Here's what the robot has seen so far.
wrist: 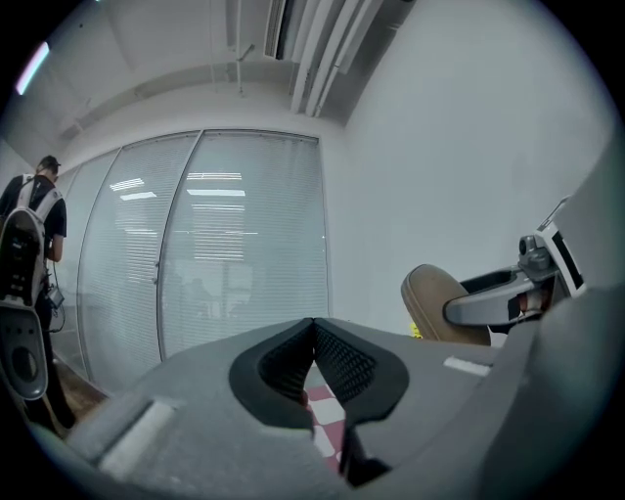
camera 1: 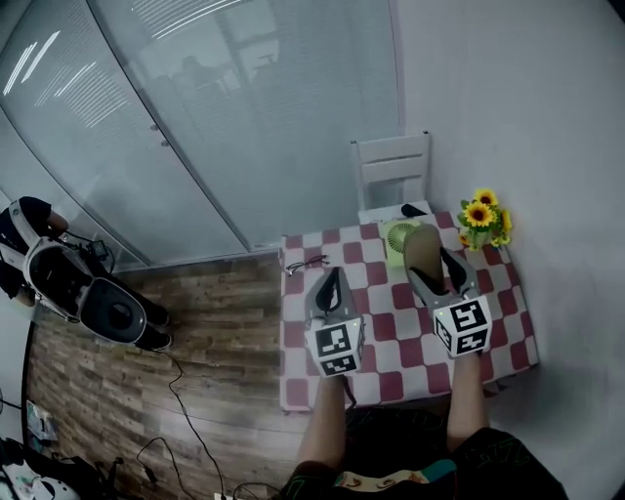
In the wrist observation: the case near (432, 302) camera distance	5.3 inches
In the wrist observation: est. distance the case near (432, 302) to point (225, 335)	37.1 inches
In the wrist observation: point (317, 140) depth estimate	47.0 inches
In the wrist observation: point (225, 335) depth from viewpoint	27.4 inches
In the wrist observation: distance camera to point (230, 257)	31.7 inches
